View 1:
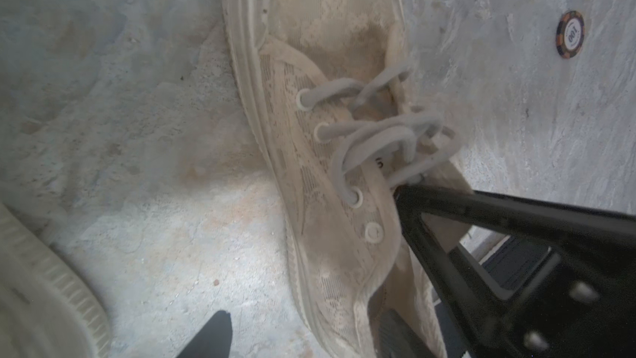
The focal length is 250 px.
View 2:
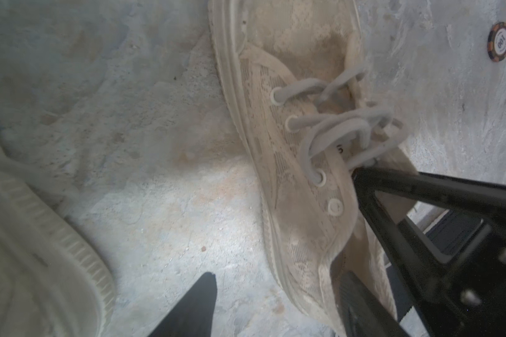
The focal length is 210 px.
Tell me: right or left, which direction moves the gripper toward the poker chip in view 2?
Right
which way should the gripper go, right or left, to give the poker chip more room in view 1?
Left
